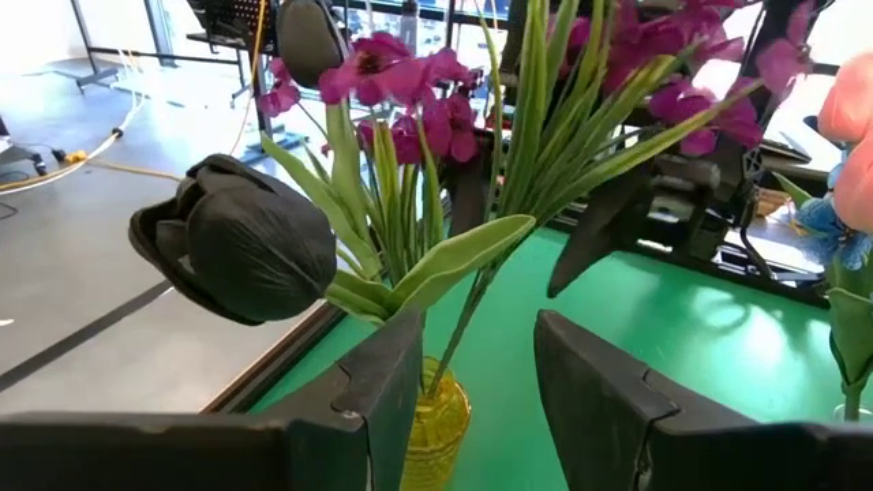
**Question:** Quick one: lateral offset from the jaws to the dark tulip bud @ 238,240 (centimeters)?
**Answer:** left by 6 cm

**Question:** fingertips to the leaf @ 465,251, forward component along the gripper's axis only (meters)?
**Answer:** 0.05 m

